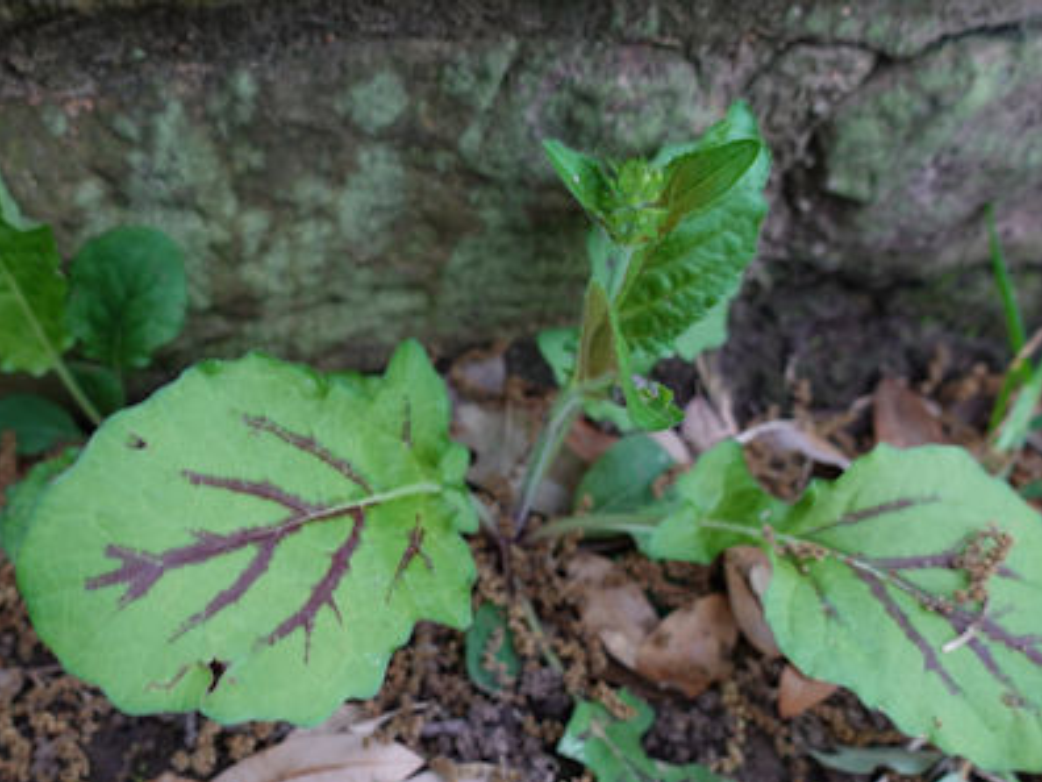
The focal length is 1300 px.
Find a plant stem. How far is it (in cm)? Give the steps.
Pixel: (545, 451)
Edge pixels: (514, 538), (574, 385)
Apparent span = sqrt((574 - 514)^2 + (538 - 385)^2) = 164 px
Real span: about 4.0 cm
Depth = focal length * real span / apparent span = 1300 * 4.0 / 164 = 31.7 cm
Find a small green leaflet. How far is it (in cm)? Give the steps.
Pixel: (253, 538)
Edge pixels: (32, 617), (464, 464)
Apparent span = sqrt((464 - 32)^2 + (617 - 464)^2) = 458 px
Real span: about 8.9 cm
Depth = focal length * real span / apparent span = 1300 * 8.9 / 458 = 25.3 cm
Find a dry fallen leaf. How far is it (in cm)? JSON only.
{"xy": [319, 772], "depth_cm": 28.6}
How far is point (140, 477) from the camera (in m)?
0.248
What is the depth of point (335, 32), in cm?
28.9
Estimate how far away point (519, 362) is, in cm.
36.1
